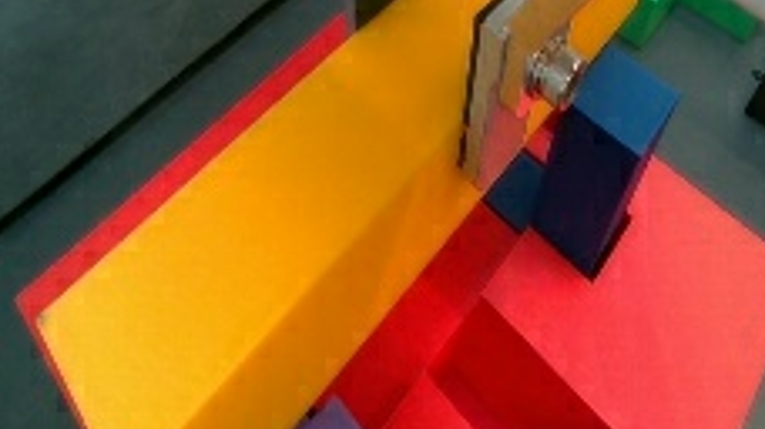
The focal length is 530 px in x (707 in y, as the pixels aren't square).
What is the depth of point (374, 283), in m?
0.128
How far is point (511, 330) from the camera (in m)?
0.206
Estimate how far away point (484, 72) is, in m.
0.111
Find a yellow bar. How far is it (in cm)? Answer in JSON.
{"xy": [189, 350], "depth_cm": 9.9}
